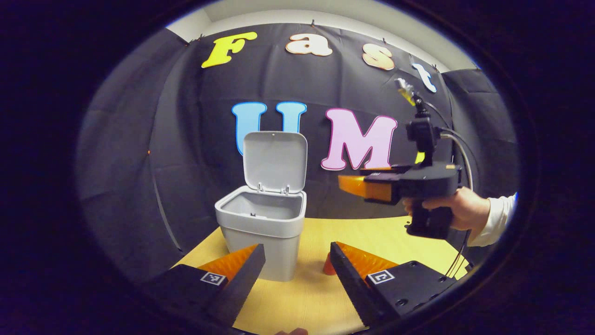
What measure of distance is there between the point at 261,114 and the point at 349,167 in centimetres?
48.4

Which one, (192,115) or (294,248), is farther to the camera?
(192,115)

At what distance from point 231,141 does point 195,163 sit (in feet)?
0.91

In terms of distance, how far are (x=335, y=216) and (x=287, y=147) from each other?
55.0cm

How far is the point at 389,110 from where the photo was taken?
1.834ft

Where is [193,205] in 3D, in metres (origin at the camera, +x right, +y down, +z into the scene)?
(-0.628, 0.235, 0.713)

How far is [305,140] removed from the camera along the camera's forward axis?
412 millimetres

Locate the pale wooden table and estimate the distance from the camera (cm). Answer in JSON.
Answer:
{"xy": [372, 232], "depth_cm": 62.8}

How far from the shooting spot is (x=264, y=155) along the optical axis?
0.44 m

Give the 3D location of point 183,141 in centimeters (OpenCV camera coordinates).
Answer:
(-60.7, -18.0, 61.0)

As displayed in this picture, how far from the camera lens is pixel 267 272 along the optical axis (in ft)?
1.10

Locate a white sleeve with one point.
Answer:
(497, 218)

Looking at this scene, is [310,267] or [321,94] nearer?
[310,267]

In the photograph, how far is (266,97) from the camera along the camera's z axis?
0.57 meters

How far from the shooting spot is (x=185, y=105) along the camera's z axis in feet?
1.80

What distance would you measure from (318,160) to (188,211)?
82.0 centimetres

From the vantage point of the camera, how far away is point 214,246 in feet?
1.50

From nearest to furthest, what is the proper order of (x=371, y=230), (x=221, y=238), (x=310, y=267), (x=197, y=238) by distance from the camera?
1. (x=310, y=267)
2. (x=221, y=238)
3. (x=371, y=230)
4. (x=197, y=238)

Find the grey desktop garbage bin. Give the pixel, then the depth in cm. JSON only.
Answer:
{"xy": [262, 228], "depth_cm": 28.9}

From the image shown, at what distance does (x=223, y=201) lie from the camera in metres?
0.35
